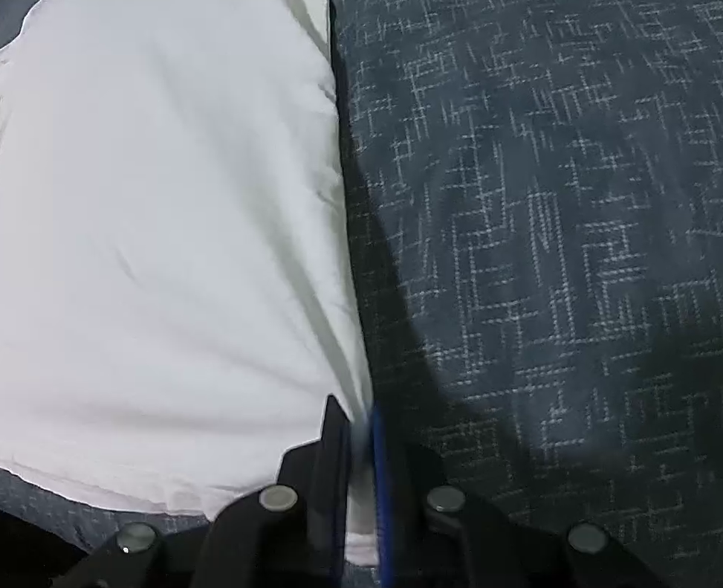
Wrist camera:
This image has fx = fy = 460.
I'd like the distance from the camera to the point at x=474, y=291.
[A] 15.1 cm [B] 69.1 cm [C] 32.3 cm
A
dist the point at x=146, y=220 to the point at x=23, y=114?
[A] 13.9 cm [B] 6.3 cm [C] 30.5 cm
C
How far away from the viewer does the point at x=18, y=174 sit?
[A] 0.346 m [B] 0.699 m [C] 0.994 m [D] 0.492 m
A
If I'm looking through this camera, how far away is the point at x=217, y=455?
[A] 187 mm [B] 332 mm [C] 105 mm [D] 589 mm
A
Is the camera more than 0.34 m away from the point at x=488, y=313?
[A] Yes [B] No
B
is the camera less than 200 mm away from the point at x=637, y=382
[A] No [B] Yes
B
